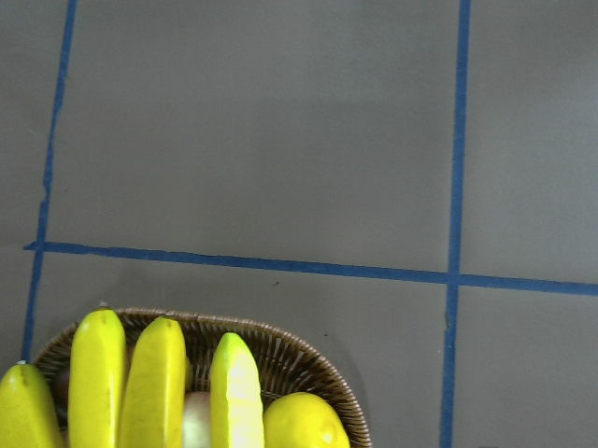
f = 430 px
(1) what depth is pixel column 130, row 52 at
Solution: 17.3 in
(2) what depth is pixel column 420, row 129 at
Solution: 15.7 in
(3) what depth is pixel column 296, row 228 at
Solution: 15.9 in
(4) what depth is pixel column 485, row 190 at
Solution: 15.2 in
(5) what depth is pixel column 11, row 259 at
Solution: 17.0 in
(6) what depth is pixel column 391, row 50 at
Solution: 16.1 in
